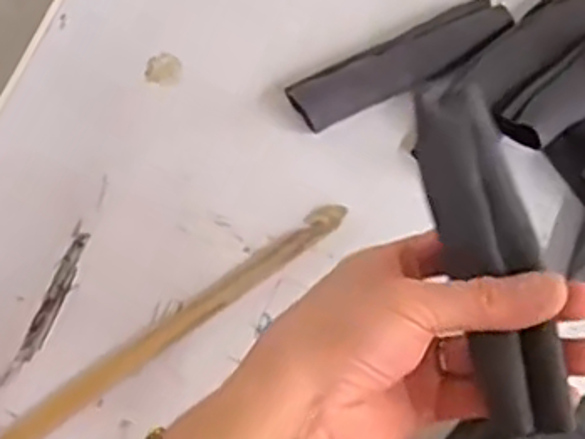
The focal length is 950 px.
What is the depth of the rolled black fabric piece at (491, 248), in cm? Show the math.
Endpoints: (445, 84), (542, 434)
True size: about 14.6 cm
Apparent size = sqrt((542 - 445)^2 + (434 - 84)^2) = 363 px
Depth = focal length * true size / apparent size = 950 * 14.6 / 363 = 38.2 cm
